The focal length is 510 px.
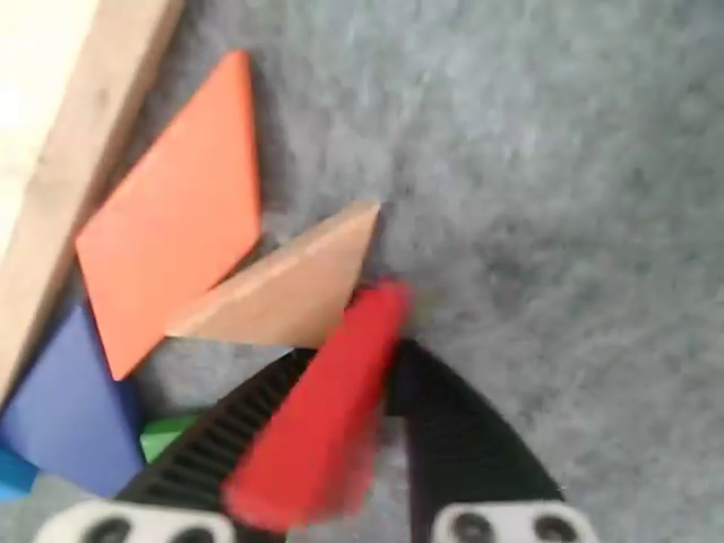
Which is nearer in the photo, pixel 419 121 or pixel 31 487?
pixel 419 121

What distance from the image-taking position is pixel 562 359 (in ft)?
0.390

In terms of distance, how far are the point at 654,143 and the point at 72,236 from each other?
0.373 feet

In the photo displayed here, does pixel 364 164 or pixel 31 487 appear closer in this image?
pixel 364 164

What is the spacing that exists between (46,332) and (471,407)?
3.69 inches

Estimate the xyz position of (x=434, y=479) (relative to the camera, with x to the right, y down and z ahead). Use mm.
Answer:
(13, 35, 84)

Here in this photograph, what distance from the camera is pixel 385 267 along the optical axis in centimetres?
11.1

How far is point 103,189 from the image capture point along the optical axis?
0.332ft

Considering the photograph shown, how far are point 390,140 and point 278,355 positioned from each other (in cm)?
5.6

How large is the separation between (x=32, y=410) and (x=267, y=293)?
6.5 centimetres

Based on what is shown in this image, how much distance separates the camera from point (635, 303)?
0.113m

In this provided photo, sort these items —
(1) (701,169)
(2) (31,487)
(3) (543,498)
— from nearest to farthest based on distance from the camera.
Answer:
(3) (543,498) → (1) (701,169) → (2) (31,487)

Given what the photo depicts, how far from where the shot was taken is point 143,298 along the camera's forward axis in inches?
4.14

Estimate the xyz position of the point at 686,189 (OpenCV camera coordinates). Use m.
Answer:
(0.066, -0.015, 0.102)

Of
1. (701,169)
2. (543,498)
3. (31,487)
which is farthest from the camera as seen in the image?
(31,487)

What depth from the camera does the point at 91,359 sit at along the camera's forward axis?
0.111 m

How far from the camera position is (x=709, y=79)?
0.308ft

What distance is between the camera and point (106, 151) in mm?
93

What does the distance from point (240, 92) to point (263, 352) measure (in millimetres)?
60

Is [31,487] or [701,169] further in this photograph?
[31,487]

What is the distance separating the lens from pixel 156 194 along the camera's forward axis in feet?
0.314

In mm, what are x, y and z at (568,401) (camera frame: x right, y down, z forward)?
(51, 33, 124)

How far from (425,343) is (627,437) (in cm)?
5.8
